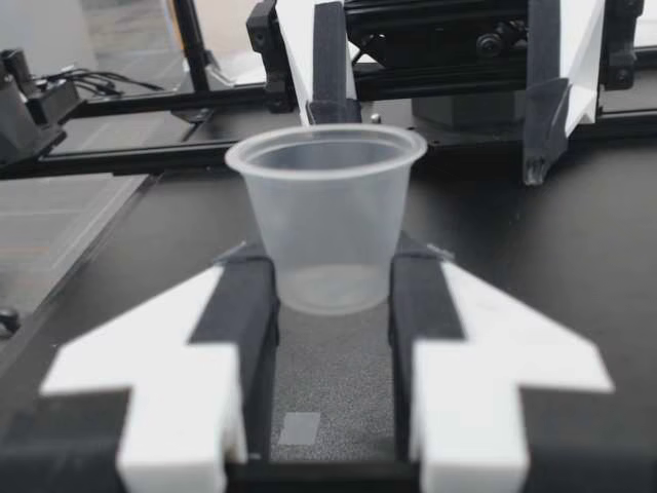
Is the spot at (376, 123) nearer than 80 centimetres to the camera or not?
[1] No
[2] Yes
2
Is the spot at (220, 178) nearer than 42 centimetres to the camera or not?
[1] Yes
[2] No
2
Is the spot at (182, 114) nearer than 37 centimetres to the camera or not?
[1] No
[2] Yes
1
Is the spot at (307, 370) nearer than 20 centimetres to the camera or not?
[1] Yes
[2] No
2
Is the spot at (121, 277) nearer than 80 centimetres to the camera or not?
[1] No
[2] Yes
2
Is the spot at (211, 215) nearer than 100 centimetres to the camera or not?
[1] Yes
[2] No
1
